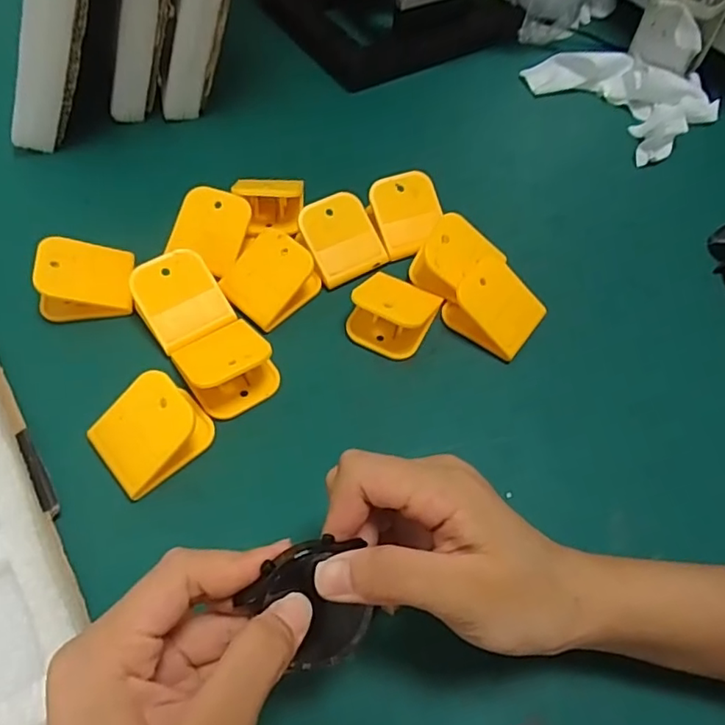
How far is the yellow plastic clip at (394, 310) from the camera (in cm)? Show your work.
Opposite edges: (352, 292), (429, 327)
Actual size ≈ 5.2 cm
Size in pixels = √((429 − 352)² + (327 − 292)²) = 85 px
Focal length ≈ 570 px
Distance = focal length × actual size ÷ size in pixels = 570 × 5.2 ÷ 85 = 34.9 cm
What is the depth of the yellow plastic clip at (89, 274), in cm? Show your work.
Opposite edges: (32, 269), (133, 269)
Actual size ≈ 6.3 cm
Size in pixels = 133 − 32 = 101 px
Distance = focal length × actual size ÷ size in pixels = 570 × 6.3 ÷ 101 = 35.6 cm
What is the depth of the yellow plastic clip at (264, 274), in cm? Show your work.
Opposite edges: (240, 311), (304, 247)
Actual size ≈ 5.8 cm
Size in pixels = √((304 − 240)² + (311 − 247)²) = 91 px
Distance = focal length × actual size ÷ size in pixels = 570 × 5.8 ÷ 91 = 36.3 cm
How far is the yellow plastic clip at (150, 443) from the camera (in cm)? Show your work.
Opposite edges: (104, 463), (192, 398)
Actual size ≈ 5.8 cm
Size in pixels = √((192 − 104)² + (463 − 398)²) = 109 px
Distance = focal length × actual size ÷ size in pixels = 570 × 5.8 ÷ 109 = 30.3 cm
